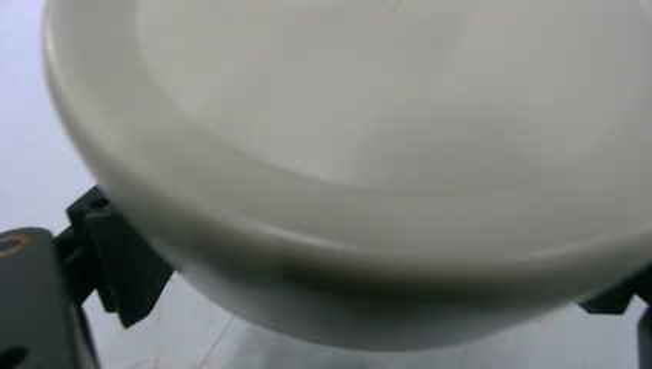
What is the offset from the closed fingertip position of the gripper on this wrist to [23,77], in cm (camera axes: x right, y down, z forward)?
(-20.7, -6.7, 11.4)

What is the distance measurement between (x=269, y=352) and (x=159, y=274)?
0.08m

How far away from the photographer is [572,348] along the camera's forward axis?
0.14 meters

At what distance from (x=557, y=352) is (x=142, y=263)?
15.8 centimetres

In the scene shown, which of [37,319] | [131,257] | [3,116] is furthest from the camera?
[3,116]

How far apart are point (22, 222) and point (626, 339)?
0.942 feet

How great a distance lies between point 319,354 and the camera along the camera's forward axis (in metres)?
0.14

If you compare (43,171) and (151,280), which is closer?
(151,280)

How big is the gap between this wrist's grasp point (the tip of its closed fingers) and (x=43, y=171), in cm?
18.0

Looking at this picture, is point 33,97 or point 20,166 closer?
point 20,166

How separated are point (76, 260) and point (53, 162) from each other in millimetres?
160

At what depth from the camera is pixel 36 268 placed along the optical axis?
62mm

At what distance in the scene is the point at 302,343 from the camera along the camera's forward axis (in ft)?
0.46

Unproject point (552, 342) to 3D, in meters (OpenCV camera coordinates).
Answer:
(0.095, 0.066, 0.138)

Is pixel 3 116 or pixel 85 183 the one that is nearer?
pixel 85 183

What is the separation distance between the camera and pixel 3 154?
19.1 centimetres

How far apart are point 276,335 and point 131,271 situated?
0.283 feet

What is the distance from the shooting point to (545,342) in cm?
13.8

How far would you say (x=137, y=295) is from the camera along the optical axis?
0.244 feet

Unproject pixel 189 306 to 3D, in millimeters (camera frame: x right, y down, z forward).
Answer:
(-61, 55, 149)

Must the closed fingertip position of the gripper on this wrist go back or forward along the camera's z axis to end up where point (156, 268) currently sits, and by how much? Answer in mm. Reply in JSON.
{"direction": "back", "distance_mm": 28}

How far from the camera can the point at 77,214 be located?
0.230 ft

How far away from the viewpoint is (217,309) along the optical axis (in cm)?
14.8

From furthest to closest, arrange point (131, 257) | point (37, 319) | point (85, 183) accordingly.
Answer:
point (85, 183), point (131, 257), point (37, 319)

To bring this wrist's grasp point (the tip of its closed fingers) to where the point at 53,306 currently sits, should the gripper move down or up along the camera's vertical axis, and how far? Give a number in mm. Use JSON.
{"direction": "down", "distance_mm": 25}

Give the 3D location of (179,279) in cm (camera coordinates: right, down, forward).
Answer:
(-6.9, 4.4, 15.6)
